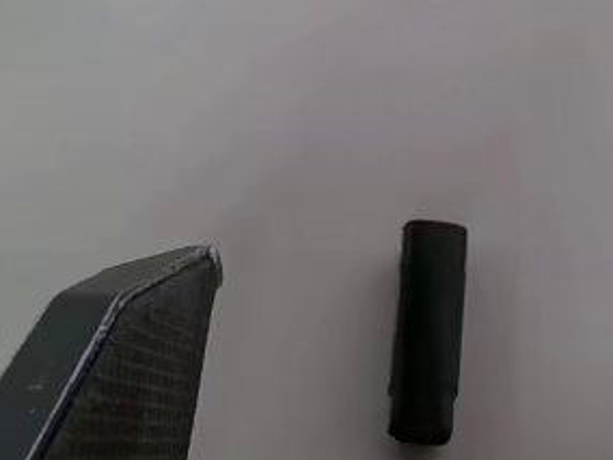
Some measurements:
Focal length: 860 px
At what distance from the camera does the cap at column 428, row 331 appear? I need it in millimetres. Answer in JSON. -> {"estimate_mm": 125}
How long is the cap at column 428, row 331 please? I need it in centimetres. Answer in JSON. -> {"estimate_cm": 3.4}
